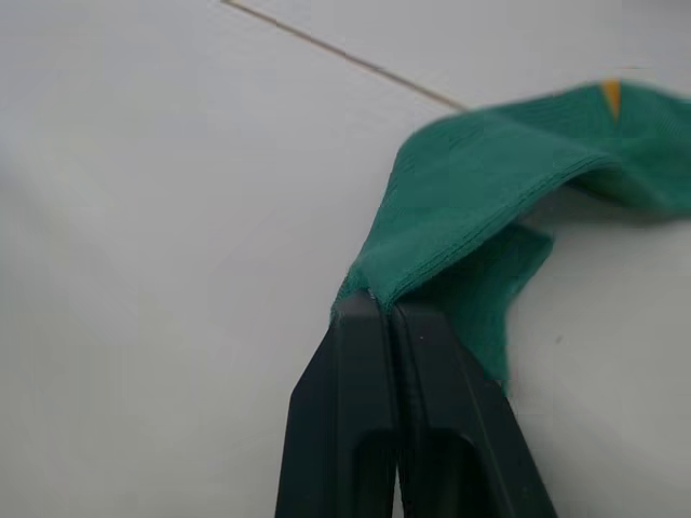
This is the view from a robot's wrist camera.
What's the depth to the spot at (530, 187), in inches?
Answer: I'd estimate 4.2 in.
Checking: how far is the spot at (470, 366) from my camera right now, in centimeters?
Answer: The depth is 6.7 cm.
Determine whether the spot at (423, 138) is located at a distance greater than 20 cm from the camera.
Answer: No
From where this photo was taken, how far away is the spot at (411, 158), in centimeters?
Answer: 15.1 cm from the camera.
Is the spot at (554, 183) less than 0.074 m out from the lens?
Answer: No
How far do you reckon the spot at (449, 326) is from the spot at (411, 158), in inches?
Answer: Roughly 3.6 in in a straight line.
